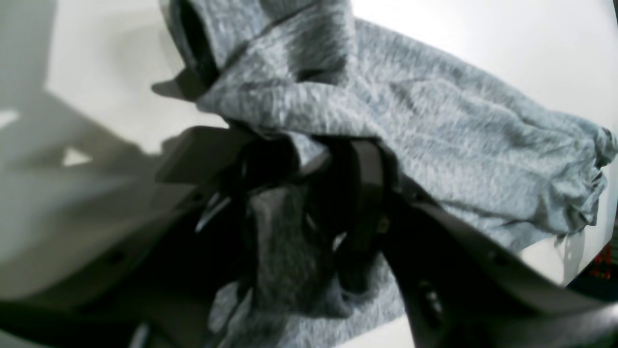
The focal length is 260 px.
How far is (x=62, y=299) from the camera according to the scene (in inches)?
1.78

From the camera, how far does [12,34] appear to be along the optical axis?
0.082m
